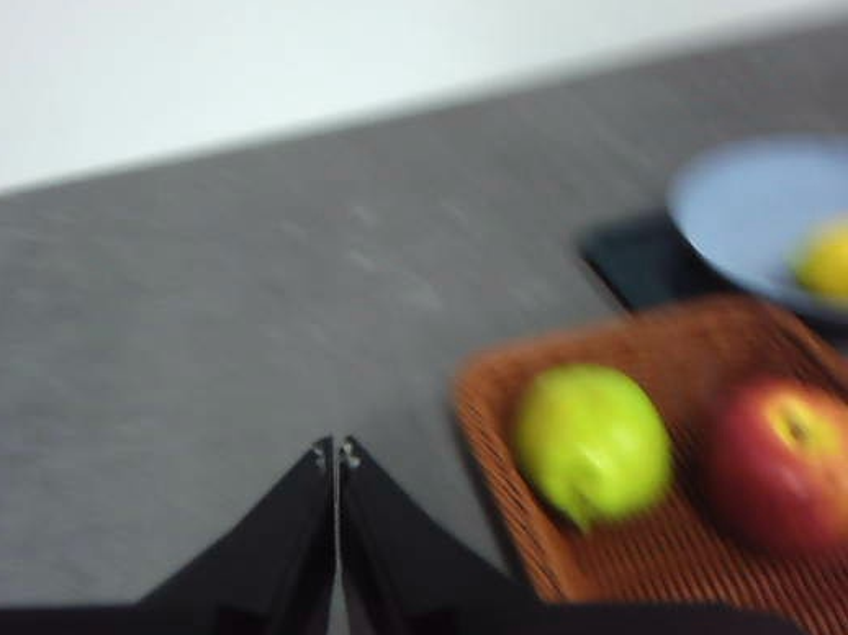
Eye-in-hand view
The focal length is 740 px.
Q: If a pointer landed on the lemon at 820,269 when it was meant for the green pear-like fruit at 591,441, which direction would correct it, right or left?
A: left
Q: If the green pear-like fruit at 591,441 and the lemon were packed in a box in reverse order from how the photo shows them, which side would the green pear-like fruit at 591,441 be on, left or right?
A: right
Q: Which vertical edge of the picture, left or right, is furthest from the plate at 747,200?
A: left
